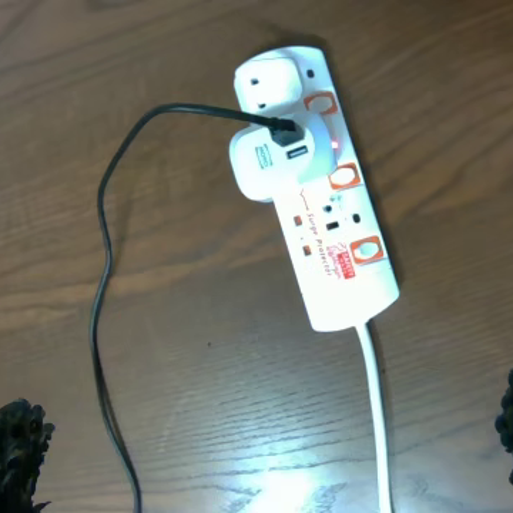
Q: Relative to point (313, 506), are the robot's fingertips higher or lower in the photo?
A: higher
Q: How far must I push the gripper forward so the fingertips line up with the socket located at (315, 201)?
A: 10 in
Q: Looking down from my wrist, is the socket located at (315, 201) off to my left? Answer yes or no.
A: no
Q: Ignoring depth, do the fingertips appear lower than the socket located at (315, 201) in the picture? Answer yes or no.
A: yes
